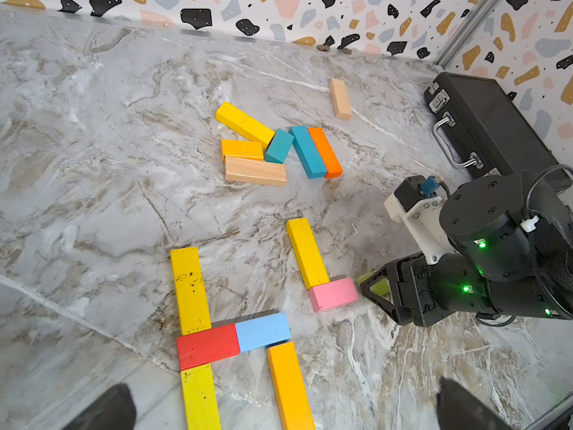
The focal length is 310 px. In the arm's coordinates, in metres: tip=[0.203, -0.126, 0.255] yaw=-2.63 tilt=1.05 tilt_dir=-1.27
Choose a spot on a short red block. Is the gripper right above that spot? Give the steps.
Short red block: at (207, 347)
Spot straight below the gripper: (198, 414)
Gap right in the picture ≈ 0.001 m
Gap up in the picture ≈ 0.055 m
Picture right, in the arm's axes = (cos(yaw), sin(yaw)) = (cos(-2.63), sin(-2.63)) = (-0.872, -0.490)
Picture up, in the arm's axes = (-sin(yaw), cos(yaw)) = (0.490, -0.872)
Move = gap right · picture right + gap up · picture up = 0.001 · (-0.872, -0.490) + 0.055 · (0.490, -0.872) = (0.026, -0.048) m
Goal = tip + move = (0.203, -0.126) + (0.026, -0.048) = (0.229, -0.174) m
Length of the move = √(0.026² + (-0.048)²) = 0.055 m
Lined up (within 0.02 m)? 0.055 ≥ 0.02, so no
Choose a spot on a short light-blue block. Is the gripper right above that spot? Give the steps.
Short light-blue block: at (262, 332)
Spot straight below the gripper: (198, 414)
Gap right in the picture ≈ 0.058 m
Gap up in the picture ≈ 0.073 m
Picture right, in the arm's axes = (cos(yaw), sin(yaw)) = (cos(-2.63), sin(-2.63)) = (-0.872, -0.490)
Picture up, in the arm's axes = (-sin(yaw), cos(yaw)) = (0.490, -0.872)
Move = gap right · picture right + gap up · picture up = 0.058 · (-0.872, -0.490) + 0.073 · (0.490, -0.872) = (-0.015, -0.092) m
Goal = tip + move = (0.203, -0.126) + (-0.015, -0.092) = (0.188, -0.218) m
Length of the move = √((-0.015)² + (-0.092)²) = 0.093 m
Lined up (within 0.02 m)? 0.093 ≥ 0.02, so no
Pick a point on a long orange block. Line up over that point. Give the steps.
Long orange block: at (292, 394)
Spot straight below the gripper: (198, 414)
Gap right in the picture ≈ 0.092 m
Gap up in the picture ≈ 0.016 m
Picture right, in the arm's axes = (cos(yaw), sin(yaw)) = (cos(-2.63), sin(-2.63)) = (-0.872, -0.490)
Picture up, in the arm's axes = (-sin(yaw), cos(yaw)) = (0.490, -0.872)
Move = gap right · picture right + gap up · picture up = 0.092 · (-0.872, -0.490) + 0.016 · (0.490, -0.872) = (-0.072, -0.059) m
Goal = tip + move = (0.203, -0.126) + (-0.072, -0.059) = (0.131, -0.185) m
Length of the move = √((-0.072)² + (-0.059)²) = 0.093 m
Lined up before the move (within 0.02 m)? 0.093 ≥ 0.02, so no
